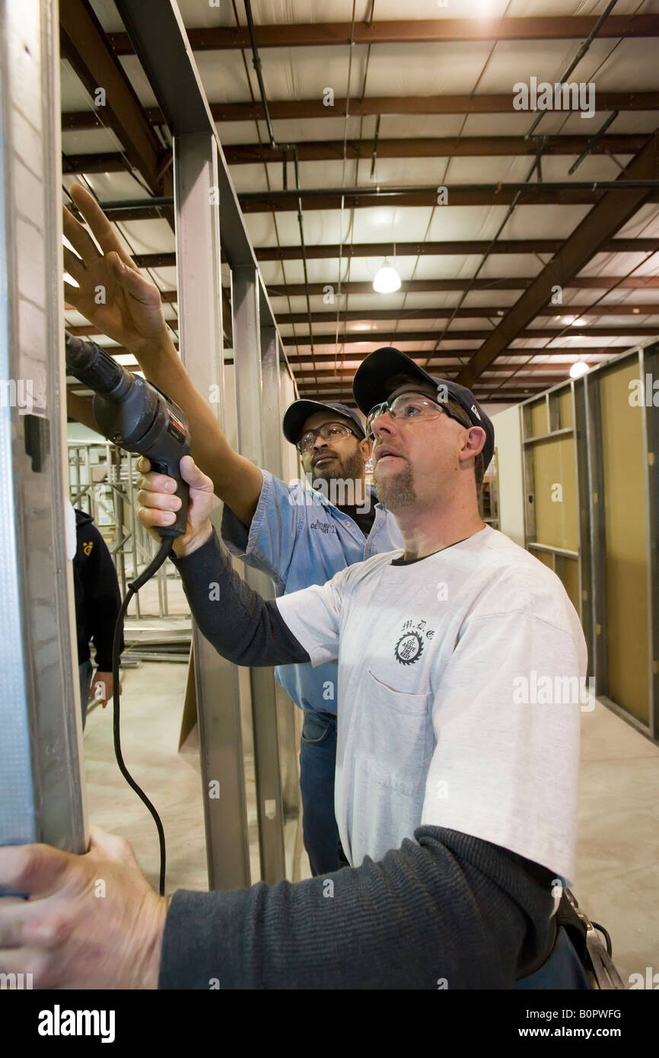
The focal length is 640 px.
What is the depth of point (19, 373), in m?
0.46
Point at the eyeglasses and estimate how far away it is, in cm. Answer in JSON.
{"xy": [409, 409], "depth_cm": 97.2}
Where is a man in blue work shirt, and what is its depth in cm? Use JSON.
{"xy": [253, 491], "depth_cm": 117.3}
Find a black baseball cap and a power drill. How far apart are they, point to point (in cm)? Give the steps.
Black baseball cap: at (403, 364), depth ≈ 102.1 cm
Power drill: at (135, 415), depth ≈ 69.0 cm
Offset in the image plane ≈ 35.9 cm
Depth offset = 102.1 − 69.0 = 33.1 cm
Total distance = √(offset in the image plane² + depth offset²) = √(35.9² + 33.1²) = 48.8 cm
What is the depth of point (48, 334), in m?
0.48
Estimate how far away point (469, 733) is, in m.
0.59
